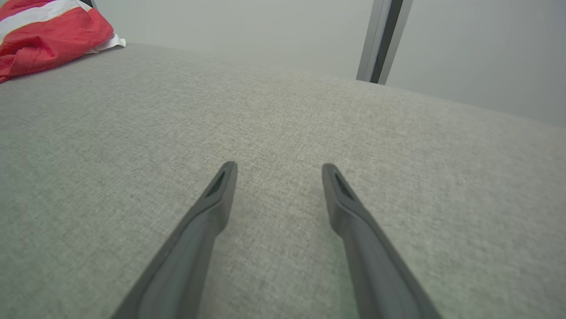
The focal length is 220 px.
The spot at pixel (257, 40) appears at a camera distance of 23.0 inches.
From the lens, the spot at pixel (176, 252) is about 2.4 inches away.
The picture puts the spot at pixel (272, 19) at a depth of 21.0 inches.
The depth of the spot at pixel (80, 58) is 11.8 inches.
